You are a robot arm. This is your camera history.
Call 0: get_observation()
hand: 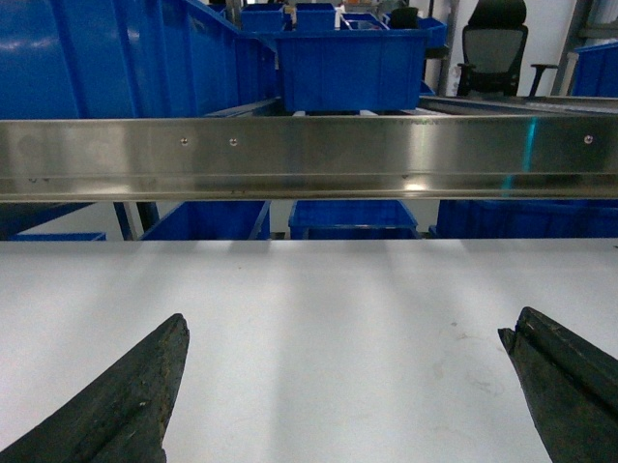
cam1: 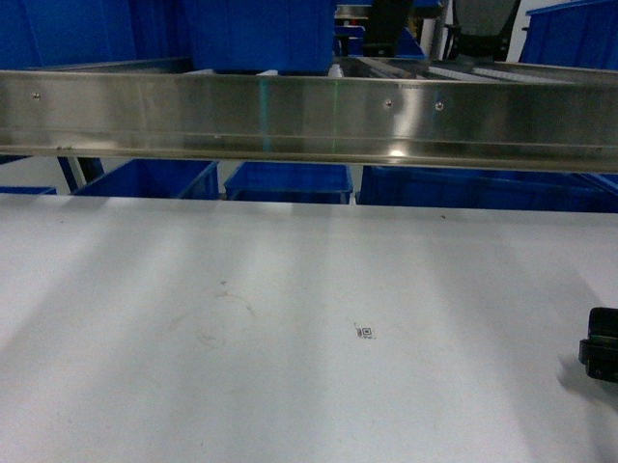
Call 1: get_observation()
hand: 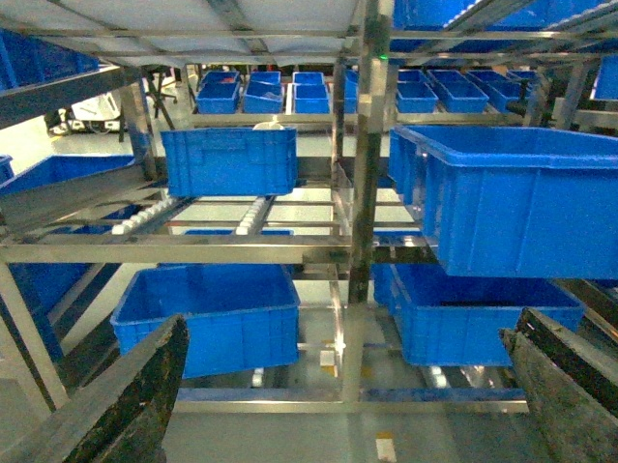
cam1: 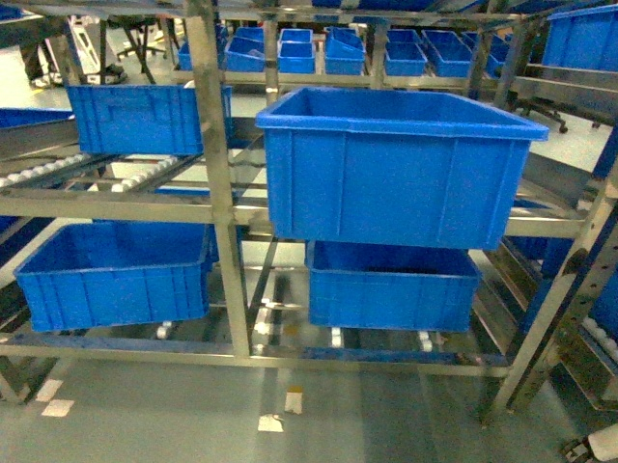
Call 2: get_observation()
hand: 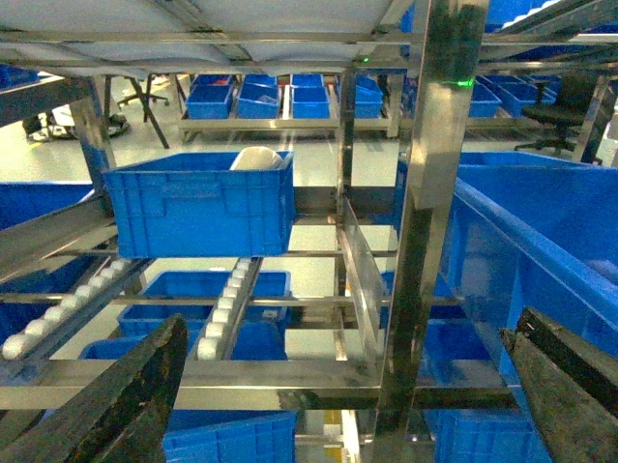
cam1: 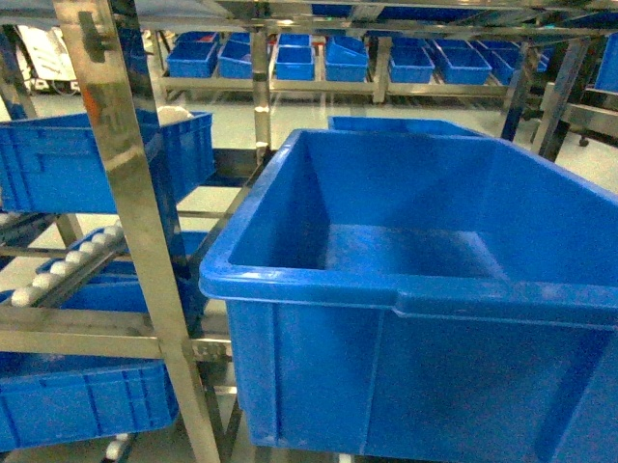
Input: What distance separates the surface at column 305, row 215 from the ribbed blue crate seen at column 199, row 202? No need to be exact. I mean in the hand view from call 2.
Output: 466 mm.
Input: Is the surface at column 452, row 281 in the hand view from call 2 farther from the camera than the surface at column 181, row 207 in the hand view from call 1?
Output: No.
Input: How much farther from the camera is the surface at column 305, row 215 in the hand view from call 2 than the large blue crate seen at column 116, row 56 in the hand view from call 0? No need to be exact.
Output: 674 mm.
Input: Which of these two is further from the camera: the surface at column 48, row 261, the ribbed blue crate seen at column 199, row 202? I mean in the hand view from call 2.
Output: The surface at column 48, row 261.
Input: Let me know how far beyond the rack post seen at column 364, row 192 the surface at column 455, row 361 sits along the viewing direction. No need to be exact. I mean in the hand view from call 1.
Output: 341 mm.
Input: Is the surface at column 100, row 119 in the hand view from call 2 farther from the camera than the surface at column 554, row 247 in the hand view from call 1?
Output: Yes.
